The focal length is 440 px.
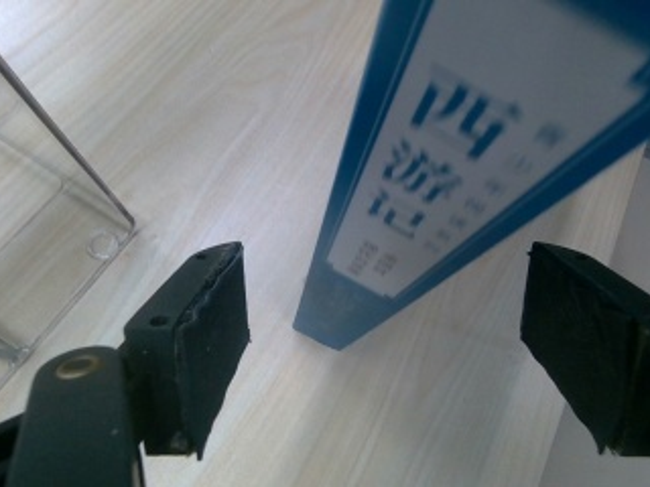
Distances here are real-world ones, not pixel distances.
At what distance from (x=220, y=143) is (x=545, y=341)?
213 millimetres

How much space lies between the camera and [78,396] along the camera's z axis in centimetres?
6.0

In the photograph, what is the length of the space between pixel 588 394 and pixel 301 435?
159 millimetres

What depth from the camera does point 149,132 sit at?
256 mm

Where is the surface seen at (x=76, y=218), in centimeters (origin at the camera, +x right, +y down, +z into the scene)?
(-13.0, -1.3, 23.4)

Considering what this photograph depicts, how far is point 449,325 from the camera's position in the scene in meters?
0.24

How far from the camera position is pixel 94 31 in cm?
27.6

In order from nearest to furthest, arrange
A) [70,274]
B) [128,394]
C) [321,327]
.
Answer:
1. [128,394]
2. [321,327]
3. [70,274]

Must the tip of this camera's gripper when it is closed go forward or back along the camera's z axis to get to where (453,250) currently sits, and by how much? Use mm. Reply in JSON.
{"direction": "back", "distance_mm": 27}

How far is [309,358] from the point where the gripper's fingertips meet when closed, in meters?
0.12

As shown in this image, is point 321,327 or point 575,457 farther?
point 575,457

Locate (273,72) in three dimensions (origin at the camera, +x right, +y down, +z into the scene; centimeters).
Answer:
(-3.2, -10.9, 28.0)

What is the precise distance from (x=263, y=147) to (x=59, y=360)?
0.21m

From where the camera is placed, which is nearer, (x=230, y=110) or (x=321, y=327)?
(x=321, y=327)

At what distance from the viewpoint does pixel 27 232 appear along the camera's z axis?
22.9 cm

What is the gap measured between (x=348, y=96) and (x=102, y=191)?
0.15m

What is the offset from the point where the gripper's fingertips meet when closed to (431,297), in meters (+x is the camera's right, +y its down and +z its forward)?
(0.045, 0.022, 0.128)

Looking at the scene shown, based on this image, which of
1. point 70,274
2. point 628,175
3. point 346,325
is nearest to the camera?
point 346,325

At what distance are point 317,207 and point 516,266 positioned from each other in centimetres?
12.1

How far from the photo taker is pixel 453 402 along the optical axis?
0.22 m

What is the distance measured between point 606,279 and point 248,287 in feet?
0.59

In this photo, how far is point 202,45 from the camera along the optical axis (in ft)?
0.92

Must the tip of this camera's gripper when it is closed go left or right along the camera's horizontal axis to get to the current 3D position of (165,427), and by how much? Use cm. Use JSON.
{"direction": "left", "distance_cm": 3.9}

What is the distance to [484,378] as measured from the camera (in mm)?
228

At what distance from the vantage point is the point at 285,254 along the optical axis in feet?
0.79

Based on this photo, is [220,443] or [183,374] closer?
[183,374]

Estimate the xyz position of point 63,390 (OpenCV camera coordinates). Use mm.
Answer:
(-36, 20, 62)
